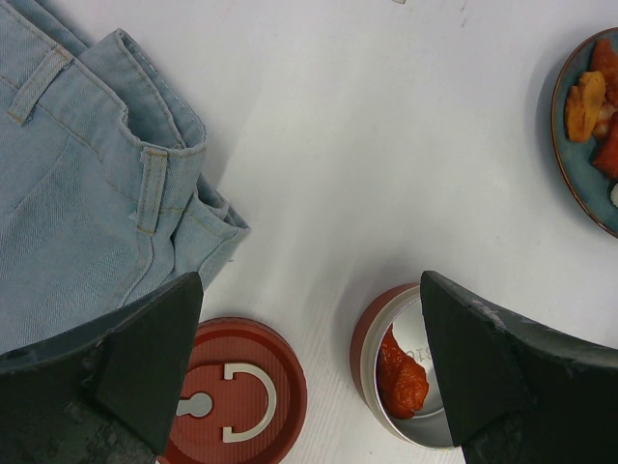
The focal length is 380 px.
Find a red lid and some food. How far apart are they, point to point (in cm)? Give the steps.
Red lid: pixel (241, 411), depth ≈ 26.4 cm
Food: pixel (584, 101), depth ≈ 33.3 cm
Offset in the image plane ≈ 38.0 cm
Depth offset = 33.3 − 26.4 = 6.9 cm
Total distance = √(offset in the image plane² + depth offset²) = √(38.0² + 6.9²) = 38.6 cm
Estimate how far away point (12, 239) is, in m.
0.245
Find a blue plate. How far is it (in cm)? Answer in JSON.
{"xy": [591, 188], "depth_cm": 34.6}
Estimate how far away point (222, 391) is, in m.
0.262
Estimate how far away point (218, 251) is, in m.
0.267
